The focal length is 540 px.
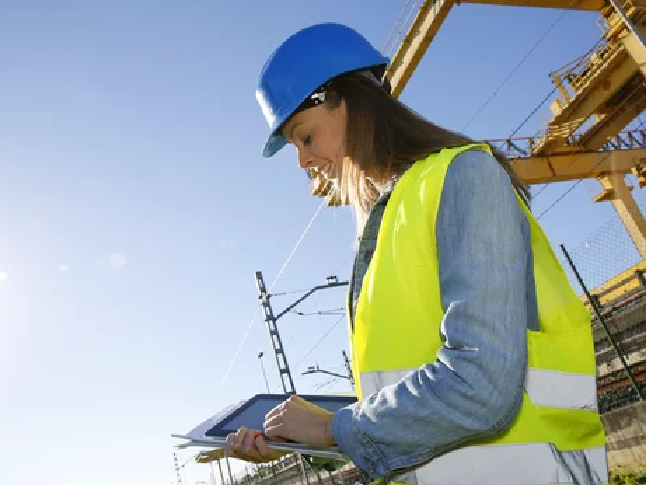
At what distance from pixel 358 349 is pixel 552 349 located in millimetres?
376

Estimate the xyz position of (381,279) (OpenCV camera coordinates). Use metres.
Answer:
(0.12, 0.08, 1.11)

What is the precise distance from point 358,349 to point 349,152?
53cm

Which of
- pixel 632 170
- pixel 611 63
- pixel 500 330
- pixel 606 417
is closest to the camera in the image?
pixel 500 330

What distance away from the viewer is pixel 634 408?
565 centimetres

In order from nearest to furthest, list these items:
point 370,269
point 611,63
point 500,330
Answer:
point 500,330 → point 370,269 → point 611,63

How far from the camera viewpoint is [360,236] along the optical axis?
52.3 inches

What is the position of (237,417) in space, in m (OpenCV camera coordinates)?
(-0.23, 0.48, 1.50)

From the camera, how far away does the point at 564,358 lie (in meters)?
1.05

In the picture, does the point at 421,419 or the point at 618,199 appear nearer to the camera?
the point at 421,419

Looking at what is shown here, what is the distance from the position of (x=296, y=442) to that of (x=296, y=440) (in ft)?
0.09

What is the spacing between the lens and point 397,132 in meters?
1.37

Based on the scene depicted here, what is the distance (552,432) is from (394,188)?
1.92ft

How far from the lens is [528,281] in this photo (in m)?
1.14

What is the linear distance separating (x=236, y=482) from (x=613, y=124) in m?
26.2

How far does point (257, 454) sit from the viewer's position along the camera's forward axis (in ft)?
4.11

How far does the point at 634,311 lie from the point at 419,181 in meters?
11.8

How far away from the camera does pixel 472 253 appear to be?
0.99 meters

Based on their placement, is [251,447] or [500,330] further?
[251,447]

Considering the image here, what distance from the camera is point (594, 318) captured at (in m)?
10.9

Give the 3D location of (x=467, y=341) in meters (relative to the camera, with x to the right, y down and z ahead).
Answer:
(0.25, 0.17, 0.94)

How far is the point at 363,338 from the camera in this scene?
112 centimetres

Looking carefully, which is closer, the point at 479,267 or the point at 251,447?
the point at 479,267
